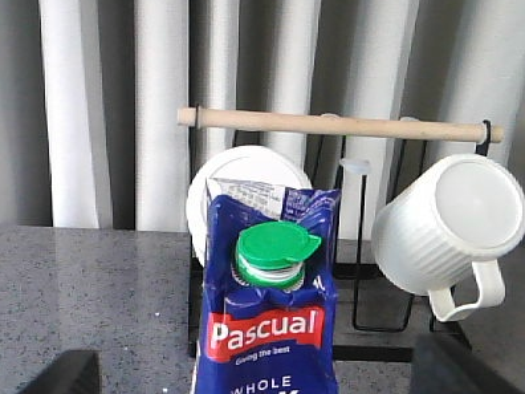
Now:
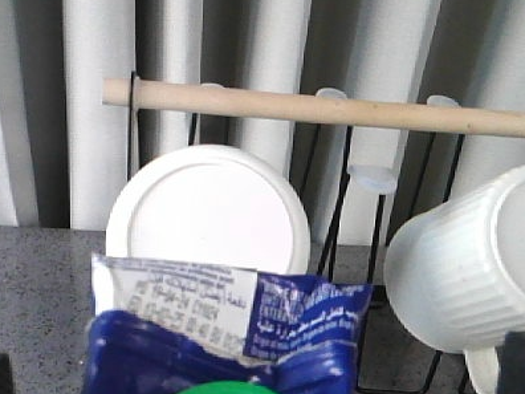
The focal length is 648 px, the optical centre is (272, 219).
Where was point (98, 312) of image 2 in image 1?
[213, 198]
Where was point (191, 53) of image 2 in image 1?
[229, 94]
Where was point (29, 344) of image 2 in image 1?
[120, 302]
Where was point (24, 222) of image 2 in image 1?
[103, 225]
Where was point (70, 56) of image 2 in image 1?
[142, 99]
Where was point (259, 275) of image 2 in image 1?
[286, 188]
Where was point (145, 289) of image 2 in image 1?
[233, 189]
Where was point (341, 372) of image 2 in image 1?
[325, 219]
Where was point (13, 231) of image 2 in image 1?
[96, 232]
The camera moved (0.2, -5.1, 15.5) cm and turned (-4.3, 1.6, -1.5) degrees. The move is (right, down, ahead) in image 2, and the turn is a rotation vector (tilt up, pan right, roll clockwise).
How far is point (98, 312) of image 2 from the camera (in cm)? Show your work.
In image 1: (213, 198)
Lens distortion: small
With the camera's turn undone = (213, 198) rotated by (4.3, -1.6, 1.5) degrees = (196, 147)
Disparity in y = 147 - 312 = -165 px
Pixels from centre = 147 - 219 = -72 px
Depth = (focal length * move down - pixels from centre * move ahead) / disparity = (648 * (-5.1) - (-72) * 15.5) / (-165) = (-3304.8 - (-1116)) / (-165) = -2188.8 / (-165) = 13.3 cm
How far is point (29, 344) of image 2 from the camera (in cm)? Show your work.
In image 1: (120, 302)
Lens distortion: small
With the camera's turn undone = (120, 302) rotated by (4.3, -1.6, 1.5) degrees = (100, 249)
Disparity in y = 249 - 344 = -95 px
Pixels from centre = 249 - 219 = 30 px
Depth = (focal length * move down - pixels from centre * move ahead) / disparity = (648 * (-5.1) - 30 * 15.5) / (-95) = (-3304.8 - 465) / (-95) = -3769.8 / (-95) = 39.7 cm
